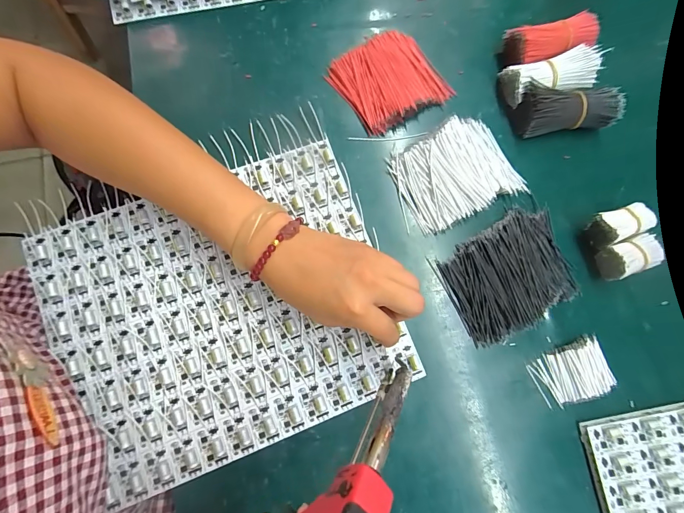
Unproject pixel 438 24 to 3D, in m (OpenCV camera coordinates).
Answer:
(0.104, -0.252, 0.376)

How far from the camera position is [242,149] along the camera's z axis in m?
0.34

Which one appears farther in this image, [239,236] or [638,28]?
[638,28]

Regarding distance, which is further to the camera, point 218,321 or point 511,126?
point 511,126

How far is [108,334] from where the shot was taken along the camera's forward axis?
30.0 centimetres

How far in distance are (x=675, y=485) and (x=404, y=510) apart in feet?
0.75

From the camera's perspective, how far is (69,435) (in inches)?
9.16

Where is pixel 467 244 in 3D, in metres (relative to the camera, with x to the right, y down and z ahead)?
(0.119, -0.012, 0.329)

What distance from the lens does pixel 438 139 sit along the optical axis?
332 mm

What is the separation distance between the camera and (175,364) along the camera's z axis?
300mm

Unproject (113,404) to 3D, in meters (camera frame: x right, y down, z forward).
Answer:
(-0.191, 0.124, 0.290)

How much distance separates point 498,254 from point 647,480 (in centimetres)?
22.5

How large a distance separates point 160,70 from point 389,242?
290 millimetres

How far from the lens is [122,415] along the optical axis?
11.44 inches

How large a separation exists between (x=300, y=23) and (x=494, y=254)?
0.31 meters

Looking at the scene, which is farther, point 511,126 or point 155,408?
point 511,126

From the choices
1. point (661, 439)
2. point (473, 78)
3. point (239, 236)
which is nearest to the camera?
point (239, 236)

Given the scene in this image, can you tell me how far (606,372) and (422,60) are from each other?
35.1 centimetres

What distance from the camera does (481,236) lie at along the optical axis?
32.6cm

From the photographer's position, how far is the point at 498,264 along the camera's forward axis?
317 millimetres

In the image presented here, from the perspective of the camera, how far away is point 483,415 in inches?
12.17

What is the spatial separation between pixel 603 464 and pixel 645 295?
16.0 centimetres

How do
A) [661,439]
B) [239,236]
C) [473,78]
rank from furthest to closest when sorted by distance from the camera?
[473,78] > [661,439] > [239,236]
